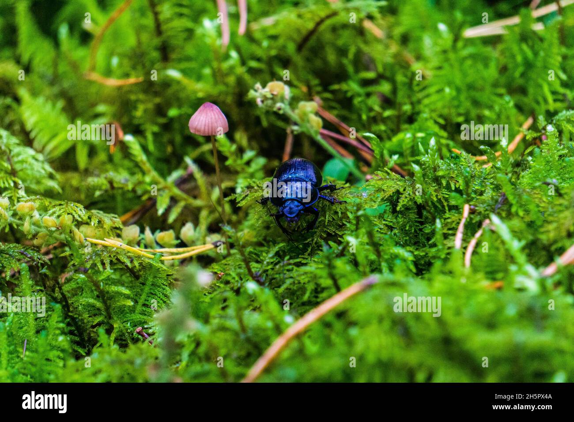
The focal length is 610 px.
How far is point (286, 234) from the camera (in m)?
0.154
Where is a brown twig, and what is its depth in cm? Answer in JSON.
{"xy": [304, 325], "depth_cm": 11.8}
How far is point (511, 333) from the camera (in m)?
0.105
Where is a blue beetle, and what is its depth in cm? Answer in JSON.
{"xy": [297, 192], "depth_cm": 14.8}
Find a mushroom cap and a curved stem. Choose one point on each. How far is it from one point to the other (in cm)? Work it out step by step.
Mushroom cap: at (208, 121), depth: about 14.9 cm
Curved stem: at (218, 178), depth: about 15.3 cm
Gap in the image plane: about 1.4 cm
Depth gap = 15.3 - 14.9 = 0.4 cm
Straight-line distance = sqrt(gap in the image plane^2 + depth gap^2) = sqrt(1.4^2 + 0.4^2) = 1.5 cm
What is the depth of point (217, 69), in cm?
20.9
